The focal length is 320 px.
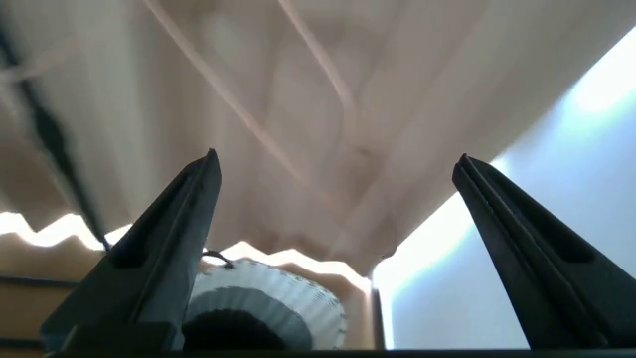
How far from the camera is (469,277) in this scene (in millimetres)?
777

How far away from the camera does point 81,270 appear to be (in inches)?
39.58

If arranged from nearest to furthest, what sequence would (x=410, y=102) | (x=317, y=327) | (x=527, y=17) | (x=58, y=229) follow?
(x=527, y=17), (x=410, y=102), (x=317, y=327), (x=58, y=229)

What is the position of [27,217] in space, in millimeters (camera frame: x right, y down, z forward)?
(-891, 116, 971)

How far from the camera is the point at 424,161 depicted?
774mm

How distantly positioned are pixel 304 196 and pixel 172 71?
1.551 feet

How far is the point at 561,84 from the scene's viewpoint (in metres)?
0.58

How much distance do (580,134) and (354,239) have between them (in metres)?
0.69

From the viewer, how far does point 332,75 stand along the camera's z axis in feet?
1.93

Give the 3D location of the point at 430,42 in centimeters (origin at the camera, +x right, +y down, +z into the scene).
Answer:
(19.0, -23.0, 53.3)

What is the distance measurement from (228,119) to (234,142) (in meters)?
0.07

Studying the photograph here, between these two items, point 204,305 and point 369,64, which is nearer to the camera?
point 369,64

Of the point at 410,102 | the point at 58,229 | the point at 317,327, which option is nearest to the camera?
the point at 410,102

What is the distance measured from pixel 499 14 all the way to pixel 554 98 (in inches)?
8.99

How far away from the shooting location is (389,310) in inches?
43.76

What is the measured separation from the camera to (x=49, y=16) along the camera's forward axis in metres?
0.52

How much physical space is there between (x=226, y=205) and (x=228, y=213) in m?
0.05

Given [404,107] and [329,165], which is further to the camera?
[329,165]

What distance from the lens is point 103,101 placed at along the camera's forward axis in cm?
64.6

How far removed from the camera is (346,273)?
4.108ft

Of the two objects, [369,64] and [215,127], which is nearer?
[369,64]

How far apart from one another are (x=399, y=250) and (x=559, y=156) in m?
0.59

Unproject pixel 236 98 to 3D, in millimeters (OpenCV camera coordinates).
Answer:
(-161, -160, 636)
